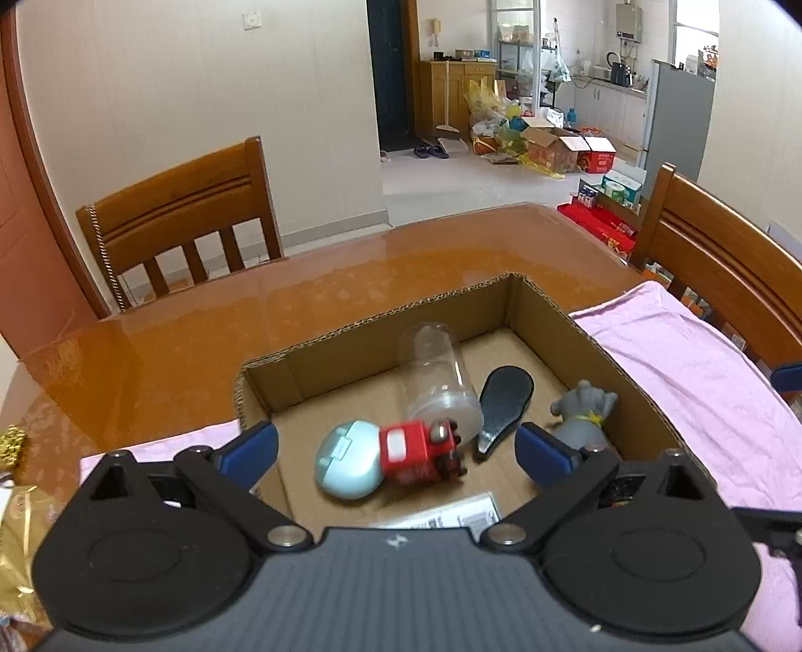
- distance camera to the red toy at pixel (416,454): 8.5 inches
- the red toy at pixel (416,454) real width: 1.8 inches
